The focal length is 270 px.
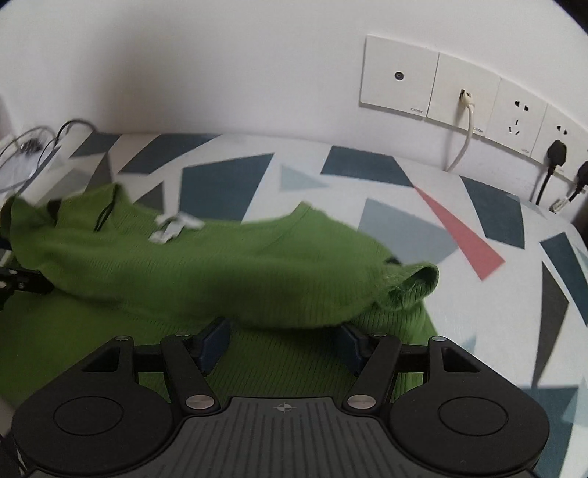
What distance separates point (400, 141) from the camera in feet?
1.07

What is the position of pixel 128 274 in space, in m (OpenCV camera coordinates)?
(-0.111, 0.012, 0.185)

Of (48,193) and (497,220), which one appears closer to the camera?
(497,220)

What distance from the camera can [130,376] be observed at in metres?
0.07

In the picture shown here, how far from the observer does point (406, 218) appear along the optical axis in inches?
10.16

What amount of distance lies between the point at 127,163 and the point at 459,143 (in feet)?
1.54

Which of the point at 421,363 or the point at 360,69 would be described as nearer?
the point at 421,363

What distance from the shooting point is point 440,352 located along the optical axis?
0.08 m

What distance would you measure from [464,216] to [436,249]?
0.260 ft

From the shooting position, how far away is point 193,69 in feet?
1.05

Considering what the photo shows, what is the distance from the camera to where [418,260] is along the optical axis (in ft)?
0.73

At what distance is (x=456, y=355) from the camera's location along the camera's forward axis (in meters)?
0.08

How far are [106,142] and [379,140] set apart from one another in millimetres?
461

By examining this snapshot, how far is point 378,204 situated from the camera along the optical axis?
10.72 inches

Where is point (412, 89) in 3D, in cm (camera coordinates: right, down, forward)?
(16.2, -20.6, 26.5)

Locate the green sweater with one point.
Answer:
(228,265)

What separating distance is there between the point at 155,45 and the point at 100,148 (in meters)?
0.21

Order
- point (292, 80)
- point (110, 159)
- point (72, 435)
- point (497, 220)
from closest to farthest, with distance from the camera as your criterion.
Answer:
point (72, 435), point (497, 220), point (292, 80), point (110, 159)
